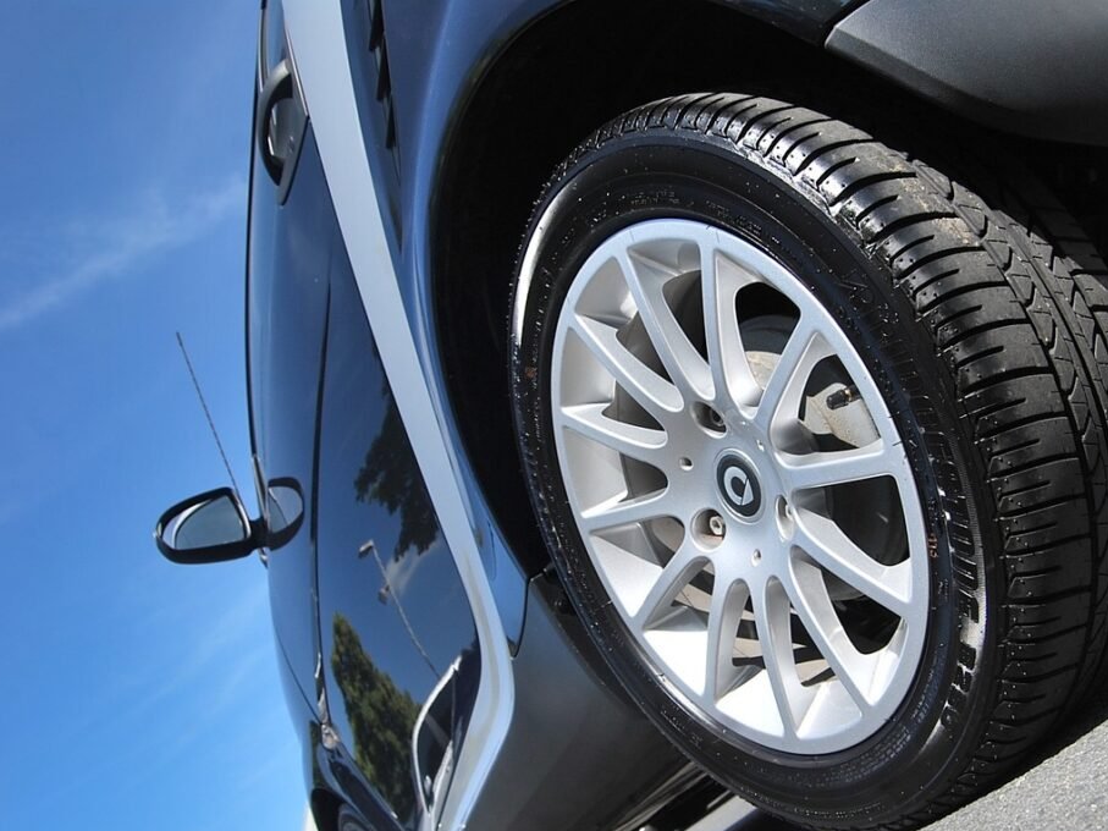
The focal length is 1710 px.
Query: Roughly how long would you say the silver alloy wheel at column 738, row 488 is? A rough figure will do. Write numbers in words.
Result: forty-one centimetres
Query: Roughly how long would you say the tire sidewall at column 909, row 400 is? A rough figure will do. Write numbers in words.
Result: fifty centimetres
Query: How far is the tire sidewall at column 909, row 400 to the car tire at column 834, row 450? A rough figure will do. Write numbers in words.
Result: fourteen centimetres
